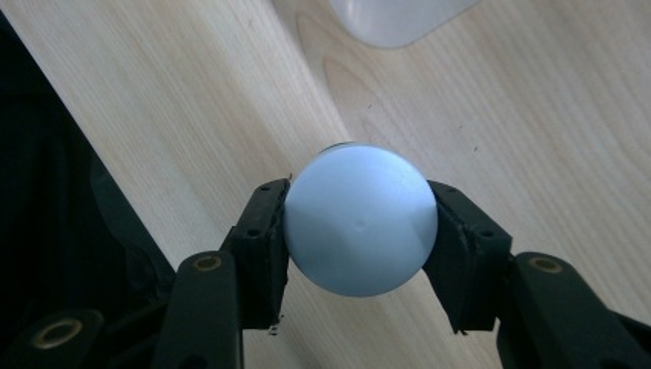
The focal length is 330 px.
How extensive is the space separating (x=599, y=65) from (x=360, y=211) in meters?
0.179

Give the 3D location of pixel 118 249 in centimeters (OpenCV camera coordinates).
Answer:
(-15.8, 5.0, 25.4)

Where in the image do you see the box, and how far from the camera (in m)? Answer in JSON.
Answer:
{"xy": [399, 16], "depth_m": 0.177}

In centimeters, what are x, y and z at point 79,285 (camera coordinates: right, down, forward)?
(-18.0, 7.4, 24.3)

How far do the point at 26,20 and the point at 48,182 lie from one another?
0.114 m

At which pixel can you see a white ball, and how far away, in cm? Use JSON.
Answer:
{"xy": [358, 220], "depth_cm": 8.4}

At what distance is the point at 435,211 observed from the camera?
0.088 metres

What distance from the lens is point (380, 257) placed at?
85 mm

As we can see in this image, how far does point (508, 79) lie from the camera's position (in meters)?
0.177

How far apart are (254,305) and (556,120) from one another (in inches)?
7.26

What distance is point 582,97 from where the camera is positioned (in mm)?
177

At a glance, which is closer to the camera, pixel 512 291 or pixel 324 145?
pixel 512 291

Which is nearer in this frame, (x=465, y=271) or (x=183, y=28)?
(x=465, y=271)

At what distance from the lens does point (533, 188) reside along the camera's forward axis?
179 mm

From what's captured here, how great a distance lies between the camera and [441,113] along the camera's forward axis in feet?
0.586

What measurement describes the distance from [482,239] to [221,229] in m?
0.145

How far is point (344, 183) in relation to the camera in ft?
0.278

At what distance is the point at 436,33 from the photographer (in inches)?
6.97
